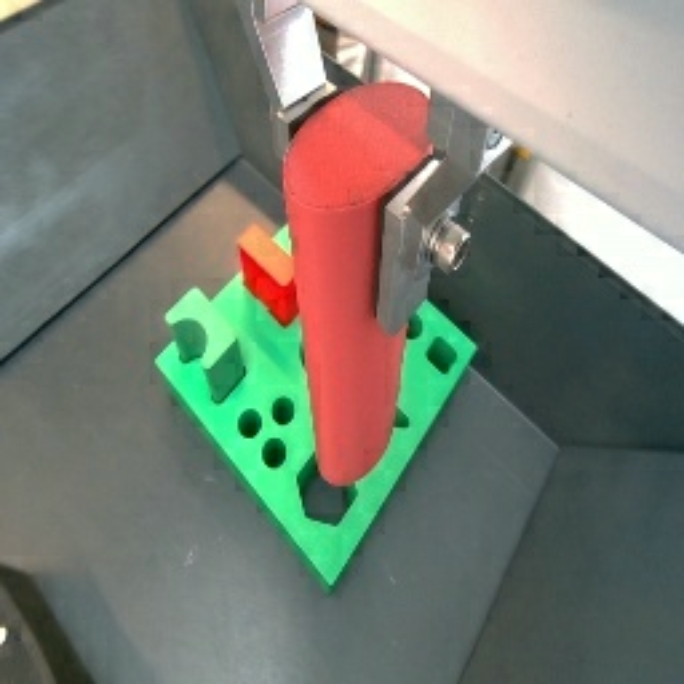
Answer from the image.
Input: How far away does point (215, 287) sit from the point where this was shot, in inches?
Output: About 19.7 in from the camera.
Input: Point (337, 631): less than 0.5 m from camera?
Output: yep
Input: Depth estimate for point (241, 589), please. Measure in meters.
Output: Maybe 0.375 m.
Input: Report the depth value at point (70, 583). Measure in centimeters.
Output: Roughly 36.8 cm.
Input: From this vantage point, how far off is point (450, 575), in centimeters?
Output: 38.9 cm from the camera.
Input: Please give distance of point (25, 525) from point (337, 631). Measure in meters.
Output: I'd say 0.299 m.
